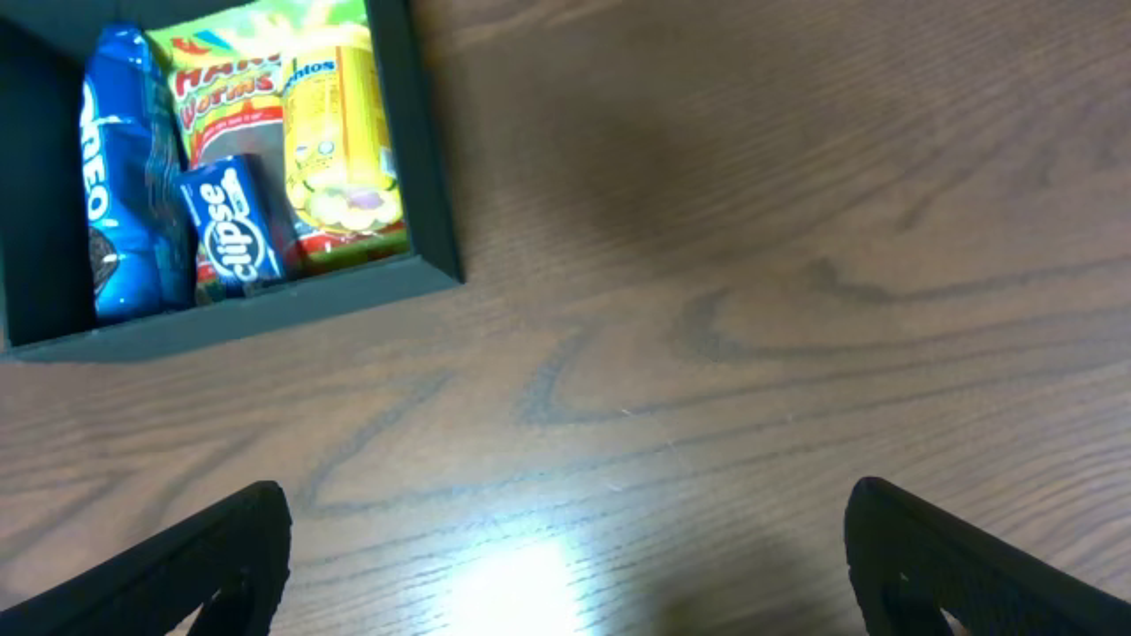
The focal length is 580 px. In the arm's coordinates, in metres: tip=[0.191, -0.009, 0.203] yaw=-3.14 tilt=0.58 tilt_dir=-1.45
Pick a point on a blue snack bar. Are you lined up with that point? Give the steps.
Blue snack bar: at (131, 159)
Spot straight below the gripper: (593, 437)
Gap right in the picture: about -0.250 m
Gap up in the picture: about 0.147 m
Picture right, in the arm's axes = (cos(yaw), sin(yaw)) = (cos(-3.14), sin(-3.14)) = (-1.000, -0.002)
Picture up, in the arm's axes = (-sin(yaw), cos(yaw)) = (0.002, -1.000)
Move = gap right * picture right + gap up * picture up = -0.250 * (-1.000, -0.002) + 0.147 * (0.002, -1.000) = (0.250, -0.146) m
New position = tip + move = (0.191, -0.009) + (0.250, -0.146) = (0.441, -0.155) m
Length of the move = sqrt(0.250^2 + (-0.146)^2) = 0.290 m
Lined up (within 0.02 m)? 0.290 >= 0.02, so no
